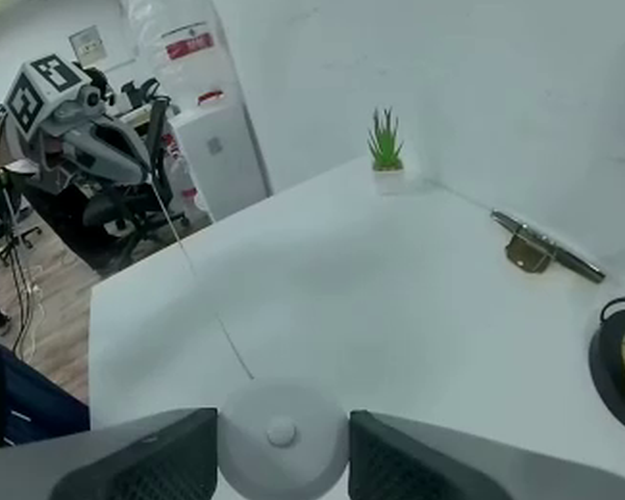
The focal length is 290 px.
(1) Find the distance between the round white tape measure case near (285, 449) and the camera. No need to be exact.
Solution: 0.09 meters
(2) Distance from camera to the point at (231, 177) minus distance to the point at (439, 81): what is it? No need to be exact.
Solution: 0.86 meters
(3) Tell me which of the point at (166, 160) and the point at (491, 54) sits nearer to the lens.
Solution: the point at (491, 54)
